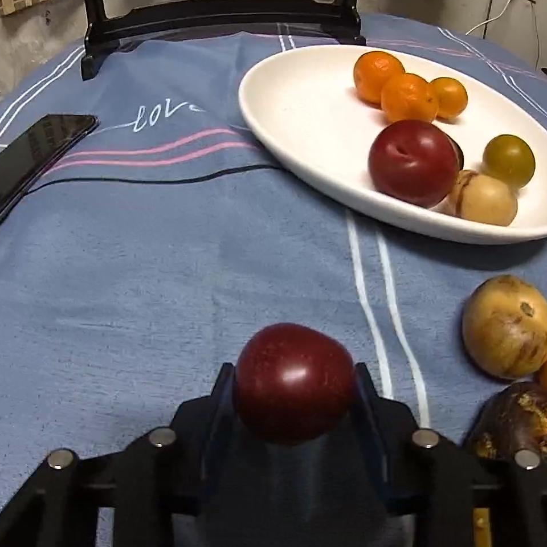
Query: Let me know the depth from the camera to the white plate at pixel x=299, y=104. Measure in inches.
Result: 9.5 inches
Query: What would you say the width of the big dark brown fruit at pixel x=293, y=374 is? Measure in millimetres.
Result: 36 millimetres
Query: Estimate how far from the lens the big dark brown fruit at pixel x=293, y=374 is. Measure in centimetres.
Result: 9.6 centimetres
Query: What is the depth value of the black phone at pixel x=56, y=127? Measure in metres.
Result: 0.219 metres
